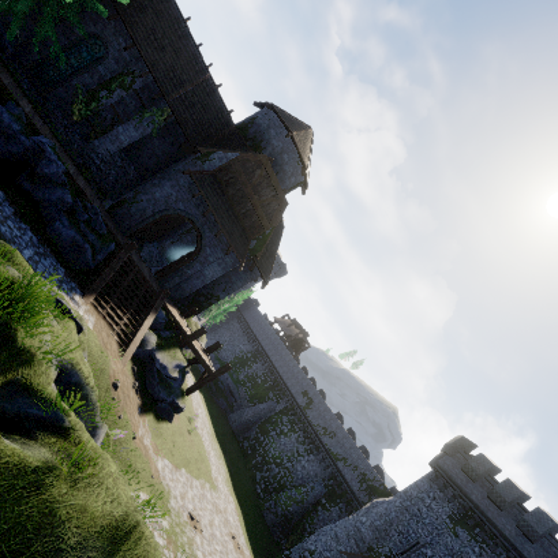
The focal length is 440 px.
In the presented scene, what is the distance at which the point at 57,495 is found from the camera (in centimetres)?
571

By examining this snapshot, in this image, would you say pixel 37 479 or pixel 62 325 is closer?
pixel 37 479

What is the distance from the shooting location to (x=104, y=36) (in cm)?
2425

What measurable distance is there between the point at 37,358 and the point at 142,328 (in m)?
13.5

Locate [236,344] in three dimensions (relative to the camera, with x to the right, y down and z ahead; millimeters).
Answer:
(-6196, 9907, 63361)

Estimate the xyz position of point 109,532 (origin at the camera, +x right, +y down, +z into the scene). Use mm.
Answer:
(-2534, 3802, 6122)

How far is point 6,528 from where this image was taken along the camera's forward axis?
16.6ft

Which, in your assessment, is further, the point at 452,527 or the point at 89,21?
the point at 452,527

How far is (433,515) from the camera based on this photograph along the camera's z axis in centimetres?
2789

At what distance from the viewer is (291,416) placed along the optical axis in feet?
151

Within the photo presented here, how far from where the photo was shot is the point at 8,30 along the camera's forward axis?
20150 millimetres

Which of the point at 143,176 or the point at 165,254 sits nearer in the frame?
the point at 143,176

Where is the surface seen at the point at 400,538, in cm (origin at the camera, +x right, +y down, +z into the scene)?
(830, 1777, 2750)

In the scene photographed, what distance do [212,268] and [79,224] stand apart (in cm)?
856

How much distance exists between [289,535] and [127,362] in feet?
80.7

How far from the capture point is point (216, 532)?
21643 mm

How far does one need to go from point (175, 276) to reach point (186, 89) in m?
10.4

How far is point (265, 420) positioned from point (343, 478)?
13215 millimetres

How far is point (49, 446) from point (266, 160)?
69.9 ft

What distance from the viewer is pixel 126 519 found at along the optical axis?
6494mm

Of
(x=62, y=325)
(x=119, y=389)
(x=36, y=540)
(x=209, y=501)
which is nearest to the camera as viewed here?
(x=36, y=540)

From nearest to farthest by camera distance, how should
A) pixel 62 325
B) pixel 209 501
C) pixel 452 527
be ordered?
pixel 62 325, pixel 209 501, pixel 452 527

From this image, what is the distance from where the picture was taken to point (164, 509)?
17694 millimetres
